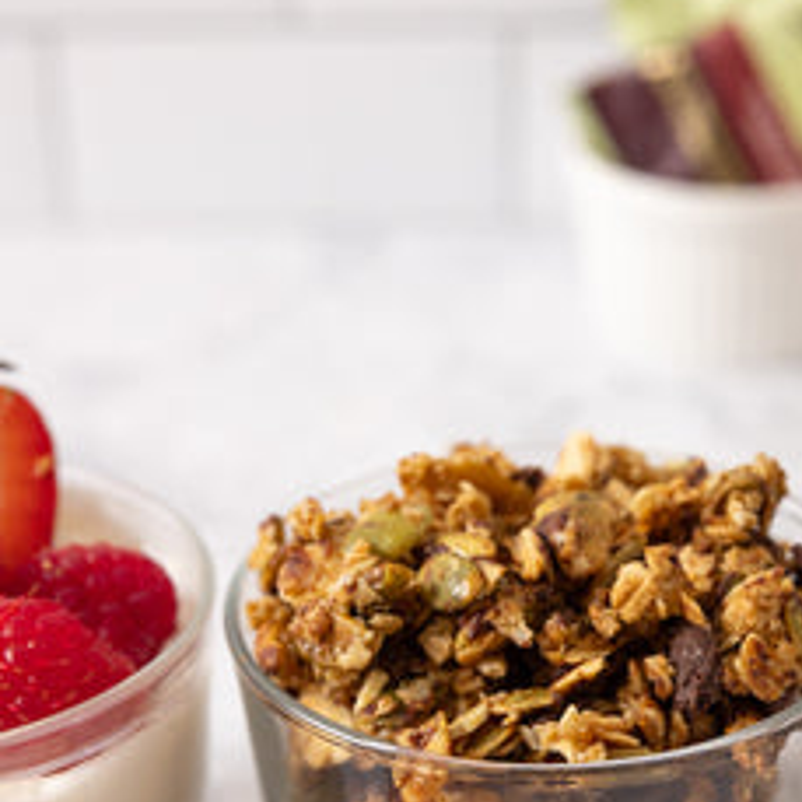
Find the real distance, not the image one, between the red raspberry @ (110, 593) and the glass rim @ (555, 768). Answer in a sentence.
In the real scene, the red raspberry @ (110, 593) and the glass rim @ (555, 768) are separated by 0.077 m, point to point.

